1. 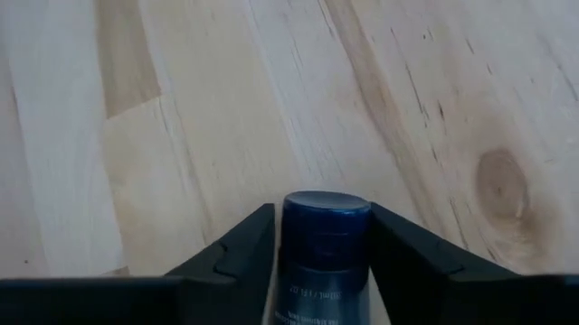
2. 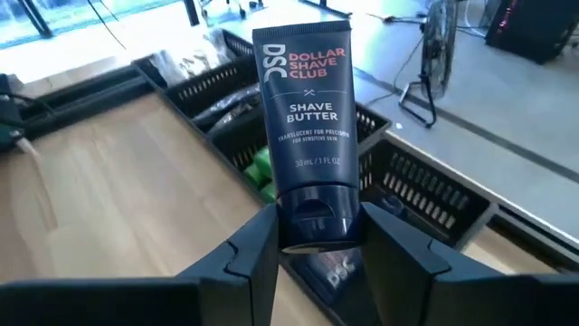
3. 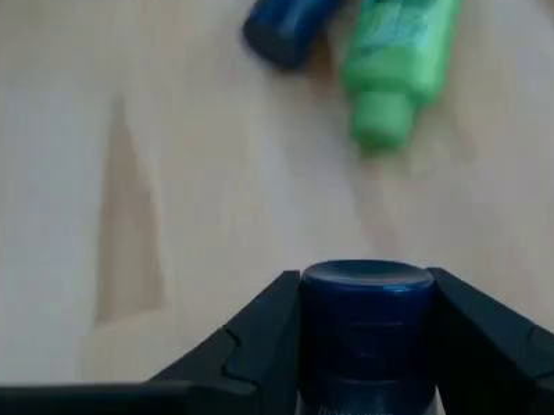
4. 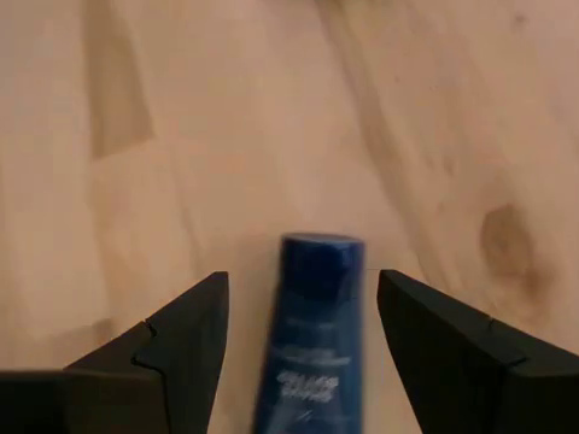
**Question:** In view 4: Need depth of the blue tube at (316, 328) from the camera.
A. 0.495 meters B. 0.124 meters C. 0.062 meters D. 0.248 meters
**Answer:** B

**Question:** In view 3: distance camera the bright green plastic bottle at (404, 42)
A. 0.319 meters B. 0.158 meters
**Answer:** B

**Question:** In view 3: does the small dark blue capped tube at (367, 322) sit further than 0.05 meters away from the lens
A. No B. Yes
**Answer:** B

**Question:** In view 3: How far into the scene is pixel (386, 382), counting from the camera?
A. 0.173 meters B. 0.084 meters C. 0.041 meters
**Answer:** B

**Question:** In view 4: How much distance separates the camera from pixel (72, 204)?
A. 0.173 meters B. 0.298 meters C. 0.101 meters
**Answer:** A

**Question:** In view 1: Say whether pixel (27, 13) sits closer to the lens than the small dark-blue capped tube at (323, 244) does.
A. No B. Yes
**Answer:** A

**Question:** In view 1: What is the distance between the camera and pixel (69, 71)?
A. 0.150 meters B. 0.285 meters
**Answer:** A

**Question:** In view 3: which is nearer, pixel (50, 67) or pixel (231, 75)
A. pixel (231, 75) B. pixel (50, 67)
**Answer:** A

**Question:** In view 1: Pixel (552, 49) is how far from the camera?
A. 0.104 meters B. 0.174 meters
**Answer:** A

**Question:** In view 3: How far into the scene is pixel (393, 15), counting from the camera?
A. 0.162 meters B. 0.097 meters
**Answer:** A

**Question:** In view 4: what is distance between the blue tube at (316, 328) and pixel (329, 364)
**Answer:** 0.012 meters

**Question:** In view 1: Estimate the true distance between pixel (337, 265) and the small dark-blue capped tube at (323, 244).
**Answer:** 0.008 meters

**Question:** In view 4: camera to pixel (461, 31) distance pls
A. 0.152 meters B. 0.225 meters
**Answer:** A

